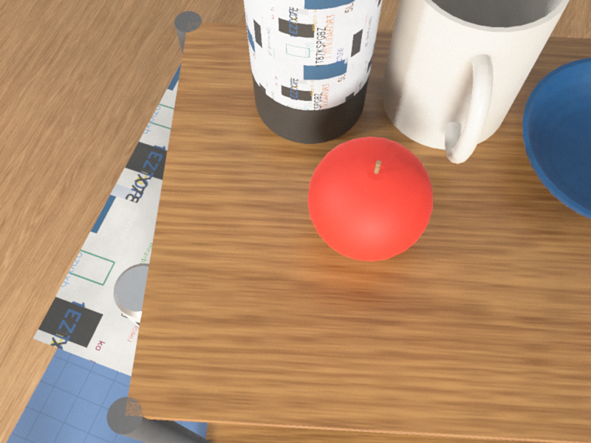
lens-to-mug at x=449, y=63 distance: 33.3 centimetres.
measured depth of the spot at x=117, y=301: 57.3 centimetres.
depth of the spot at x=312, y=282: 37.3 centimetres.
